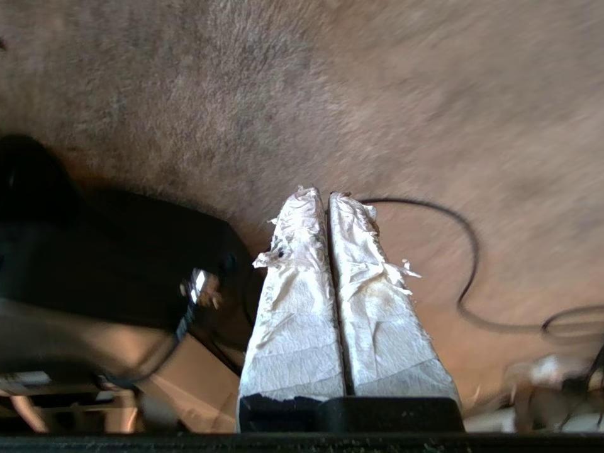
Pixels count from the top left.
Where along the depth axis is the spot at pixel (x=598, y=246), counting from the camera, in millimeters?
678 millimeters
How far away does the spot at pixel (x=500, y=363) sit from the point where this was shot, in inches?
40.2 inches
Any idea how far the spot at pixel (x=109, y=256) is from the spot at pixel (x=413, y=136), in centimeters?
35.9 centimeters
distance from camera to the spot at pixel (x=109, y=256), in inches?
13.6 inches
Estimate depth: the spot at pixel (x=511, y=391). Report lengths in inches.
45.7 inches
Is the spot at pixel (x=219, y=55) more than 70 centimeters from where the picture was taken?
no
